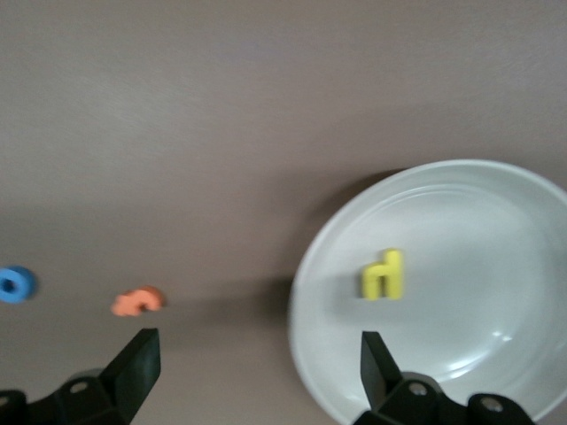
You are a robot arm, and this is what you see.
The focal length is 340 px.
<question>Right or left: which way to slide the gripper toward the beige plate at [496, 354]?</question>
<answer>right</answer>
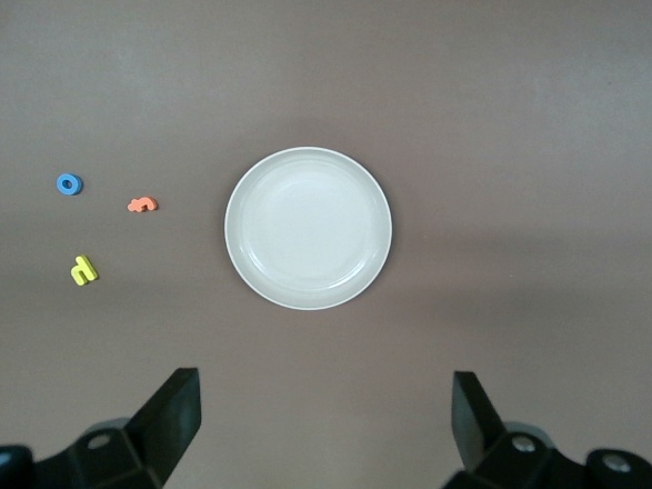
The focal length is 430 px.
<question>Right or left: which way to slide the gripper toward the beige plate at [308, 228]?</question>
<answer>left</answer>
